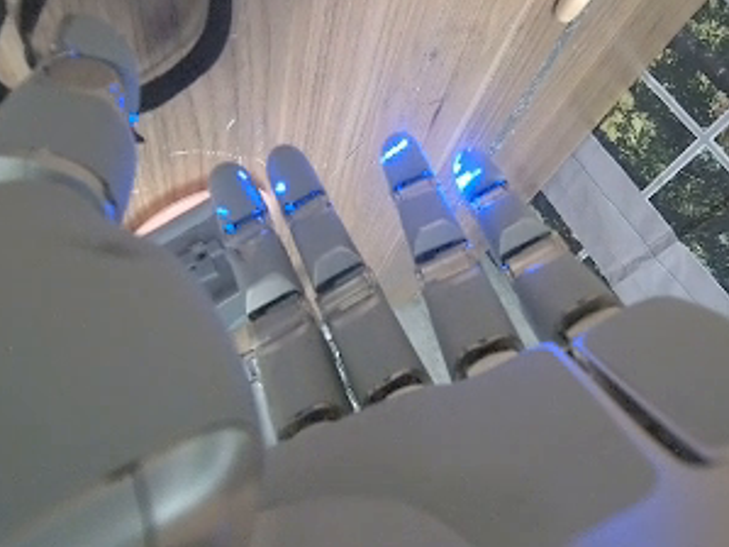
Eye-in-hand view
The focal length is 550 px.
Please determine whether pixel (635, 40) is closer to the camera than pixel (320, 25). Answer: No.
Say the depth of pixel (223, 289). Reply in plain English. Answer: In this image, the depth of pixel (223, 289) is roughly 0.297 m.
closer to camera: pixel (669, 147) or pixel (308, 118)? Reply in plain English. Answer: Measured from the camera, the closer of pixel (669, 147) and pixel (308, 118) is pixel (308, 118).
What's the distance to pixel (196, 159) from the camera position? Reply in plain English. Answer: In camera coordinates, pixel (196, 159) has a depth of 0.277 m.
Work out how far pixel (320, 25) is from pixel (569, 125). Reply in plain English. Answer: The 3D distance between pixel (320, 25) and pixel (569, 125) comes to 0.484 m.
